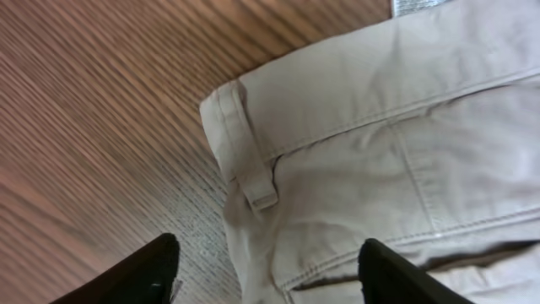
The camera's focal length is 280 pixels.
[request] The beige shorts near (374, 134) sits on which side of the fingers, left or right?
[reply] Right.
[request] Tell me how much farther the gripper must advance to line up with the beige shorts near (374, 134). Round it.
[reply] ~0.05 m.
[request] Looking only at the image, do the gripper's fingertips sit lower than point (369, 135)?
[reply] Yes.
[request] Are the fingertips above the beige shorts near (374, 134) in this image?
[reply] No.
